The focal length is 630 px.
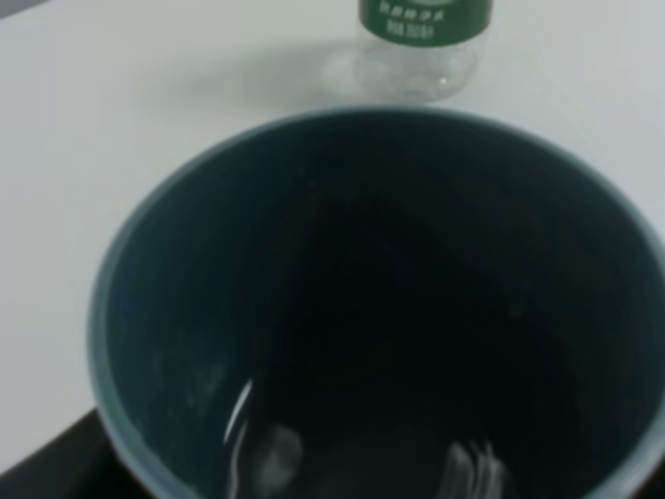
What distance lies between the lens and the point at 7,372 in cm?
18.9
